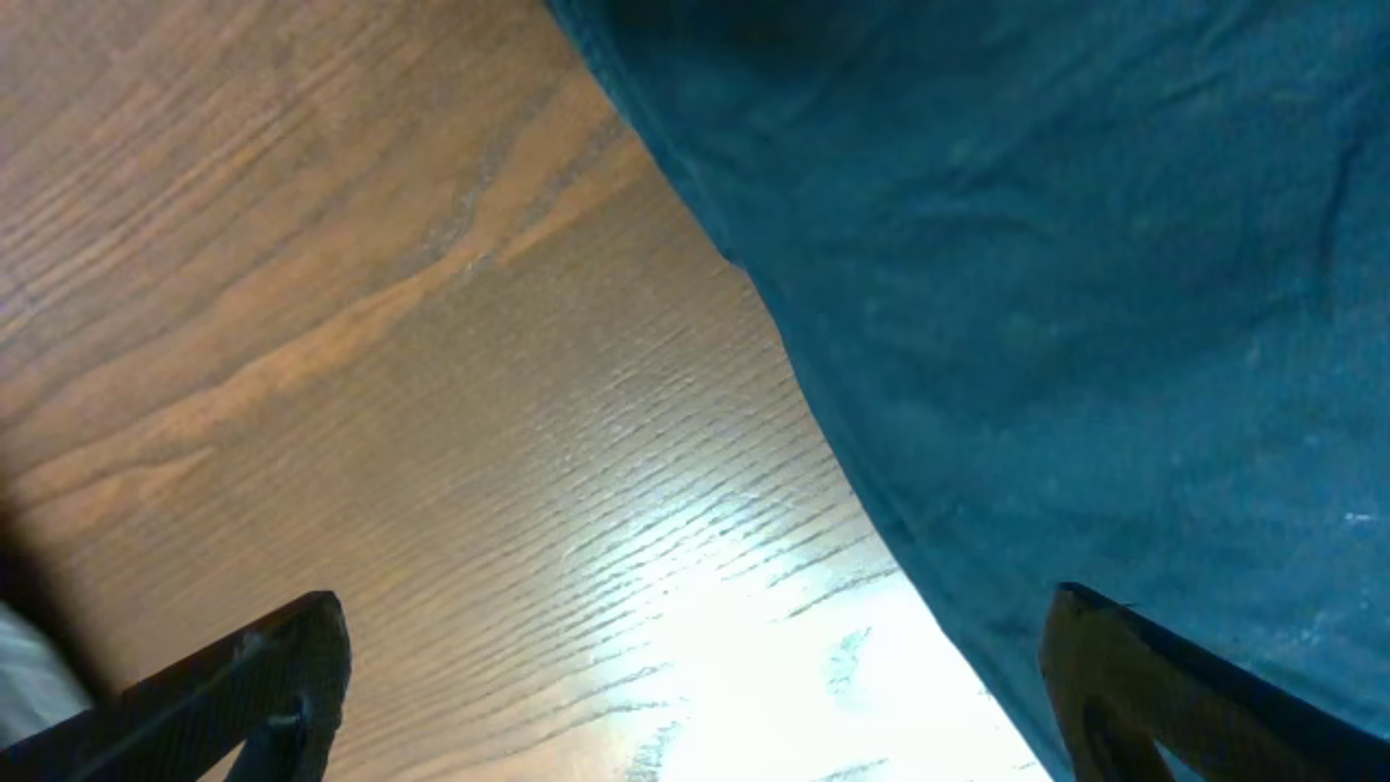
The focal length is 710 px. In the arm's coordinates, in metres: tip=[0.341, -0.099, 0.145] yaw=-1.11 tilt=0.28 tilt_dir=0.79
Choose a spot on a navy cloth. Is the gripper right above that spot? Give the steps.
Navy cloth: at (1039, 196)
Where the gripper would land: (732, 416)
Error right in the picture ~ 0.096 m
Error up in the picture ~ 0.074 m
Picture right, in the arm's axes = (cos(yaw), sin(yaw)) = (cos(-1.11), sin(-1.11)) = (0.445, -0.896)
Picture up, in the arm's axes = (-sin(yaw), cos(yaw)) = (0.896, 0.445)
Move = error right * picture right + error up * picture up = 0.096 * (0.445, -0.896) + 0.074 * (0.896, 0.445) = (0.109, -0.053) m
Target = tip + move = (0.341, -0.099) + (0.109, -0.053) = (0.450, -0.152) m
Length of the move = sqrt(0.109**2 + (-0.053)**2) = 0.121 m
Lined up (within 0.02 m)? 0.121 >= 0.02, so no
